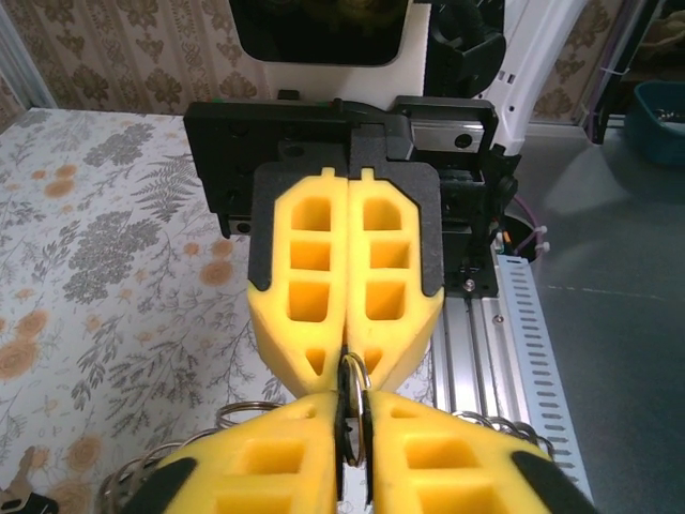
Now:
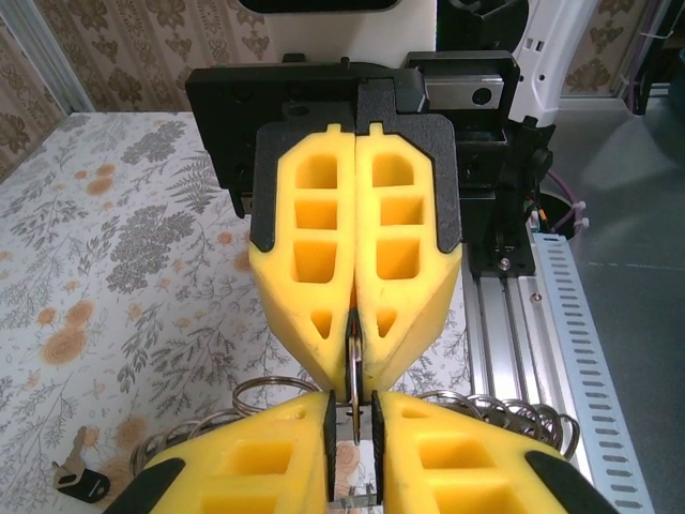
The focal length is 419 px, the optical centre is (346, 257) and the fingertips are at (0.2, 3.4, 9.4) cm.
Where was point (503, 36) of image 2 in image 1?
[481, 72]
